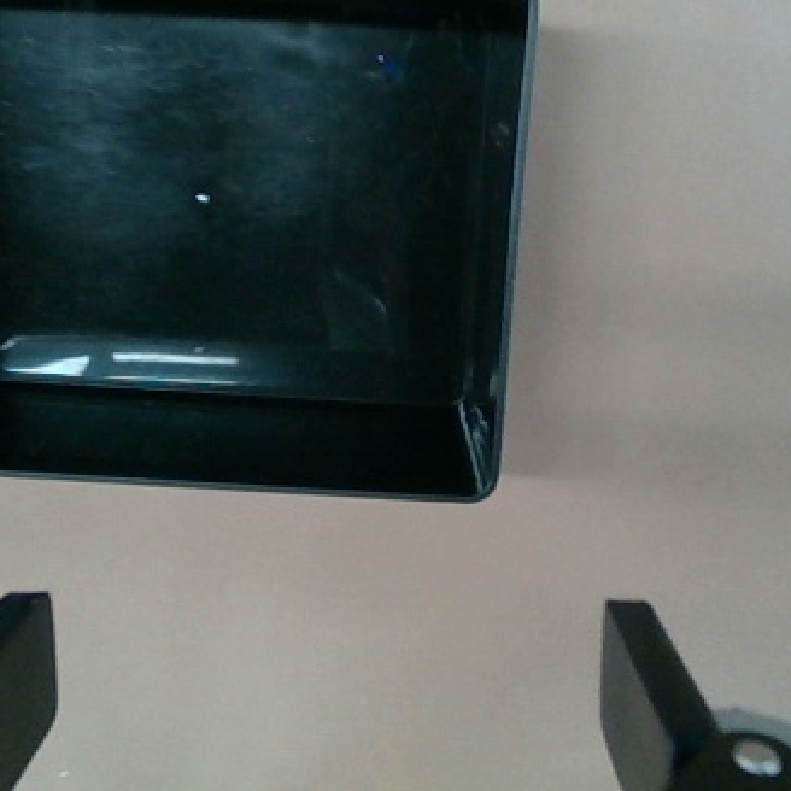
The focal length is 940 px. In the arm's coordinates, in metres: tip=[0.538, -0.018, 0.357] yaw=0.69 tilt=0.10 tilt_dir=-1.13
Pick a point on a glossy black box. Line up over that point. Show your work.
Glossy black box: at (502, 256)
Where the gripper would land: (389, 250)
Gap right in the image ~ 0.055 m
Gap up in the image ~ 0.010 m
Image right, in the arm's axes = (cos(yaw), sin(yaw)) = (cos(0.69), sin(0.69)) = (0.771, 0.637)
Image up, in the arm's axes = (-sin(yaw), cos(yaw)) = (-0.637, 0.771)
Move = gap right * image right + gap up * image up = 0.055 * (0.771, 0.637) + 0.010 * (-0.637, 0.771) = (0.036, 0.043) m
Target = tip + move = (0.538, -0.018) + (0.036, 0.043) = (0.574, 0.025) m
Distance to move = sqrt(0.036**2 + 0.043**2) = 0.056 m
Lined up before moving (within 0.02 m)? 0.056 >= 0.02, so no
